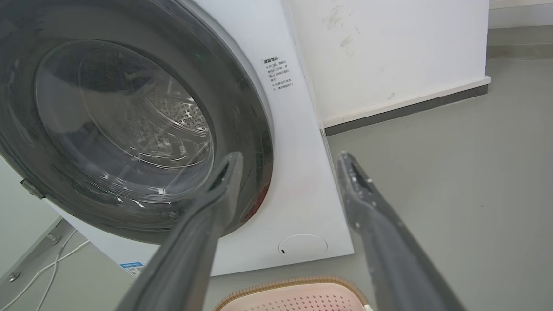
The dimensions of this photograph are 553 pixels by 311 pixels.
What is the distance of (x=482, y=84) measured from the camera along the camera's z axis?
0.901 metres

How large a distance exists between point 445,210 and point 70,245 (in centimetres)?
152.9

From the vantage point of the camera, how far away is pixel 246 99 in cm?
31.0

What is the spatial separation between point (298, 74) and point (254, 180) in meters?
0.176

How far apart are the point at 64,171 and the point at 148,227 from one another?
0.189 m

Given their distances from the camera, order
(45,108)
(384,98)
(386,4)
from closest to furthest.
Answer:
(45,108) → (386,4) → (384,98)

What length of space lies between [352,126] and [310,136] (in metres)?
0.722

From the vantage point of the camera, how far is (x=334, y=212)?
1.658 ft

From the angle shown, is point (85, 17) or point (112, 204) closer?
point (85, 17)

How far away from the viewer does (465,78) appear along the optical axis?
2.959 ft

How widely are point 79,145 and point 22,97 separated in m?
0.119

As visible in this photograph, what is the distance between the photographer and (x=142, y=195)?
0.510 meters

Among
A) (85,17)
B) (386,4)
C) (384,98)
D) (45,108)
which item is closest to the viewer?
(85,17)

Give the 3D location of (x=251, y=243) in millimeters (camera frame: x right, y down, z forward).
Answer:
(-59, 210, 587)

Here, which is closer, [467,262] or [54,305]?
[467,262]

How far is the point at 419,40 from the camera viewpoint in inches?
32.73

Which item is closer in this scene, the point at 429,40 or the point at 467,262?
the point at 467,262

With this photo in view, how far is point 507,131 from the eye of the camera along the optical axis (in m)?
0.728

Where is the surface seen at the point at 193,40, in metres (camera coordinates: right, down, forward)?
(-0.095, -0.132, 0.274)

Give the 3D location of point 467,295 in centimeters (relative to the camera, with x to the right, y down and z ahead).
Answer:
(37.1, 27.2, 45.2)

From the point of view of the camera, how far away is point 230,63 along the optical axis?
28.5cm

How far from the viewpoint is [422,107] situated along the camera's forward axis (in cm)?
98.1

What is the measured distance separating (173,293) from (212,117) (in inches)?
12.36
